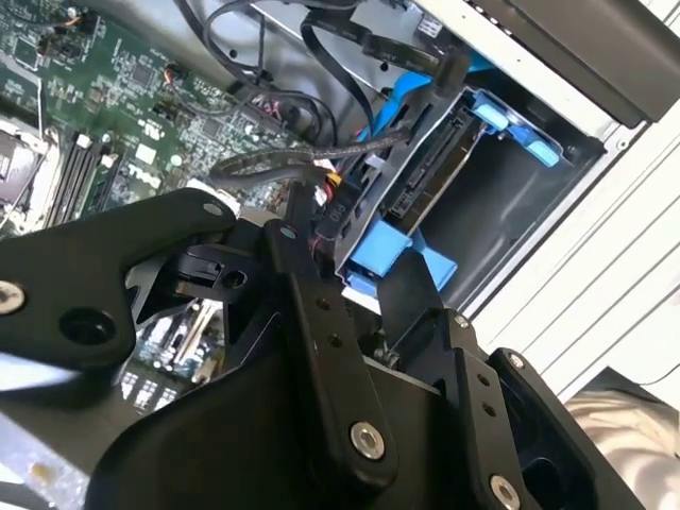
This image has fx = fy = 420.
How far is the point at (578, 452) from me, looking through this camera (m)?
0.090 m
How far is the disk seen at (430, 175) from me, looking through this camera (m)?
0.208 m
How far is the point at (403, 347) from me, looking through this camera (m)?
0.127 m
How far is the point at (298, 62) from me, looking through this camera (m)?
0.312 m
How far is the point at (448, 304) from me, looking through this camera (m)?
0.242 m
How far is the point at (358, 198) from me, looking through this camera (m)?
0.253 m
